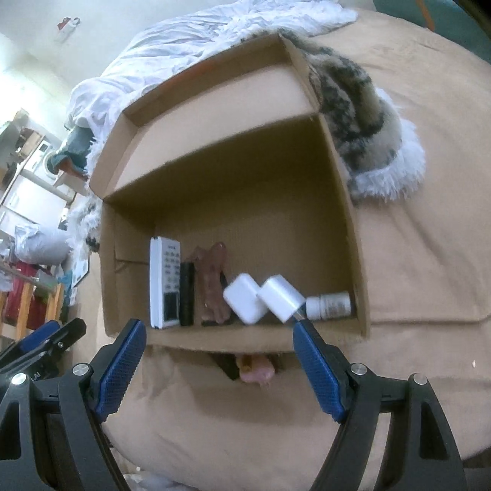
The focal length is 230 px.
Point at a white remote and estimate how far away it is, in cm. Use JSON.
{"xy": [165, 283], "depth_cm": 29.3}
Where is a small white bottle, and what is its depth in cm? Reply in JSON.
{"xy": [329, 305], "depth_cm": 20.6}
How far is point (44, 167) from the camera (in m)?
1.995
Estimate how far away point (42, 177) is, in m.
1.981
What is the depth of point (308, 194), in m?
0.246
